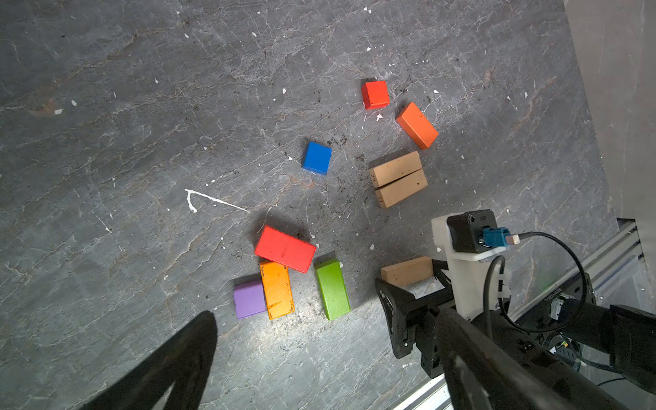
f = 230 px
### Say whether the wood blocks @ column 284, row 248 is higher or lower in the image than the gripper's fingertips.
higher

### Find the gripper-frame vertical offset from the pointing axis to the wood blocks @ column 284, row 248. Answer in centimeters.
down 7 centimeters

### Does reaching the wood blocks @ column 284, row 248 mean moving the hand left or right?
left

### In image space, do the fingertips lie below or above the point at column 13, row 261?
below

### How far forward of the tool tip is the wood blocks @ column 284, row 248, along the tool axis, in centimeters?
13 centimeters

